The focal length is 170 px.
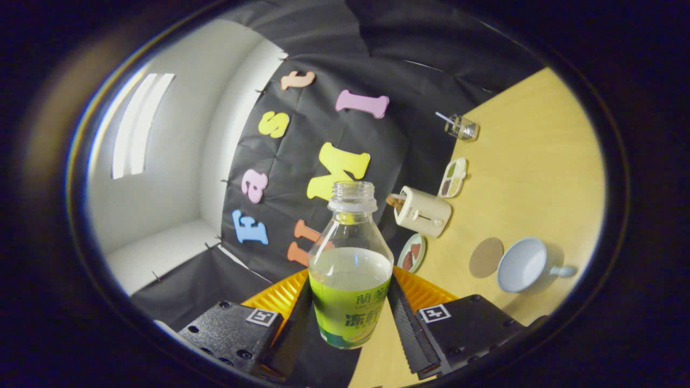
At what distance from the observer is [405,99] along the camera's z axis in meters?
0.73

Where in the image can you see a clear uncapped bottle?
(350, 269)

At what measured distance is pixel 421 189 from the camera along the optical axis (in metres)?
0.77

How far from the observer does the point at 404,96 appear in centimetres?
72.6

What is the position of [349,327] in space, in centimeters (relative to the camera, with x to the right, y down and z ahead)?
(-0.1, 12.2, 10.3)

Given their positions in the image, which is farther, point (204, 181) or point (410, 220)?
point (204, 181)

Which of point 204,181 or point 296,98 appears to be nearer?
point 296,98

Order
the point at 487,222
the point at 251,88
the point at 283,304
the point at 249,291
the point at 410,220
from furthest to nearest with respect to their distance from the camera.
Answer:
the point at 251,88
the point at 249,291
the point at 410,220
the point at 487,222
the point at 283,304

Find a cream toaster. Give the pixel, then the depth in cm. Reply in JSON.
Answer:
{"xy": [422, 213], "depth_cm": 48.4}

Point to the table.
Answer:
(539, 178)

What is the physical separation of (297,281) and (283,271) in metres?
1.08

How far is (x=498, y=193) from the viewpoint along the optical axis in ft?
0.98

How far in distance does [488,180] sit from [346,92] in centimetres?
86.5

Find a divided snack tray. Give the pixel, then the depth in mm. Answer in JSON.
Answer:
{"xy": [453, 178], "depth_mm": 528}

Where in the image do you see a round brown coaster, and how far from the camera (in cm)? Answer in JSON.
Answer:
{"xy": [485, 257], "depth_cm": 25.6}

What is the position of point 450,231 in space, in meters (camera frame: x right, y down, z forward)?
(0.314, 0.123, 0.469)

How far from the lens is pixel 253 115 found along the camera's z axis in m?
1.01

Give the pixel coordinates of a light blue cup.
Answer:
(523, 265)

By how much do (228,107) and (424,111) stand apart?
1.61 meters

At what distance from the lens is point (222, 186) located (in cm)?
119.7

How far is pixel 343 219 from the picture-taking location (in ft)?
0.37

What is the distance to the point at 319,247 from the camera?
0.11 m

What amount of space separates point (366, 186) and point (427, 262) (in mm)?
535
